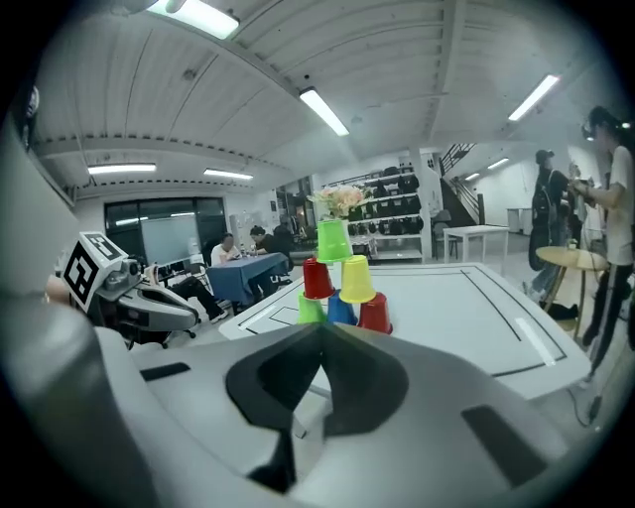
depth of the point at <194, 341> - 1.27 metres.
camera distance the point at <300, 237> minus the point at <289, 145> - 2.24 metres.
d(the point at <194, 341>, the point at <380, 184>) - 4.02 metres.
